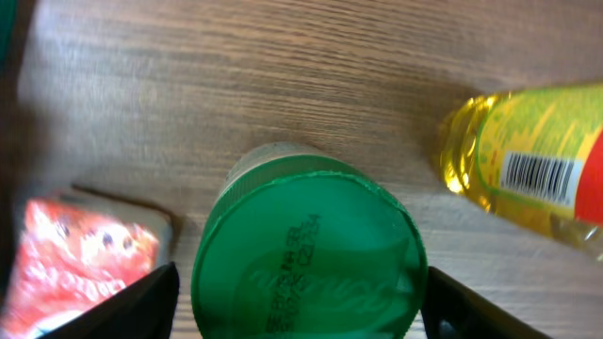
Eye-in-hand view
best vertical move in the frame to get closer to the bottle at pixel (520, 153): up
The gripper backs away from the bottle by moving to the left.
To reach the bottle, the green-capped container at pixel (311, 271) would have to move horizontally in the image, toward the right.
the green-capped container at pixel (311, 271) is the destination; in depth from the camera, the bottle goes closer
The green-capped container at pixel (311, 271) is the target; the vertical direction the bottle needs to travel in the image is down.
